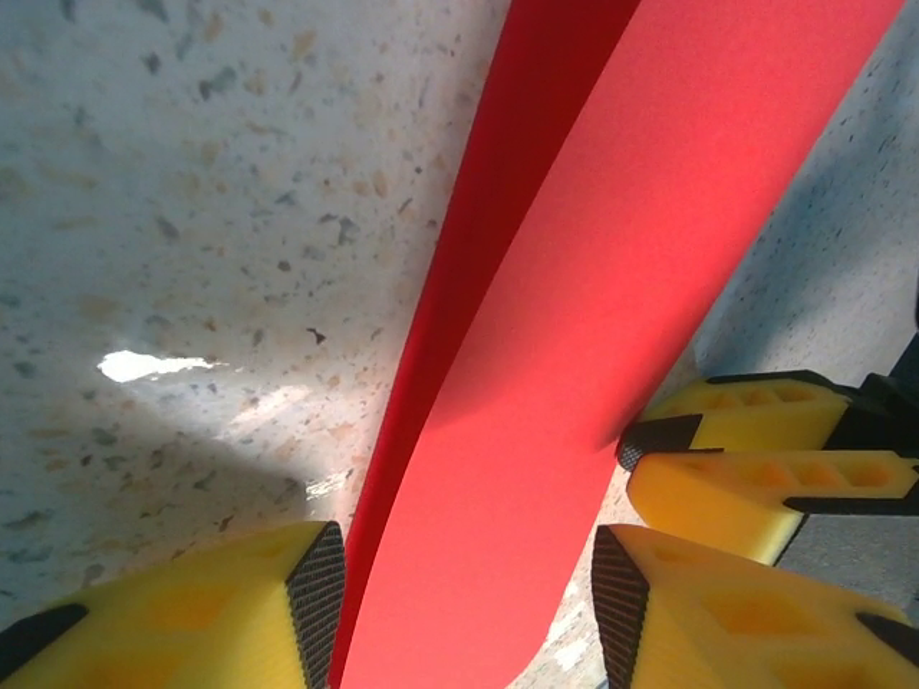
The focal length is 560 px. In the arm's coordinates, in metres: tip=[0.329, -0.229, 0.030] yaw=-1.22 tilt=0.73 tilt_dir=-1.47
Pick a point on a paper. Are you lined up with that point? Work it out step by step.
Paper: at (575, 316)
Where the gripper would land if it went straight down: (413, 493)
Gap right in the image ≈ 0.040 m
Gap up in the image ≈ 0.022 m
Image right, in the arm's axes = (cos(yaw), sin(yaw)) = (cos(-1.22), sin(-1.22)) = (0.344, -0.939)
Image up, in the arm's axes = (-sin(yaw), cos(yaw)) = (0.939, 0.344)
Move = gap right × image right + gap up × image up = 0.040 × (0.344, -0.939) + 0.022 × (0.939, 0.344) = (0.034, -0.030) m
Target = tip + move = (0.329, -0.229) + (0.034, -0.030) = (0.363, -0.259) m
Length of the move = √(0.034² + (-0.030)²) = 0.045 m
Lined up (within 0.02 m)? 0.045 ≥ 0.02, so no
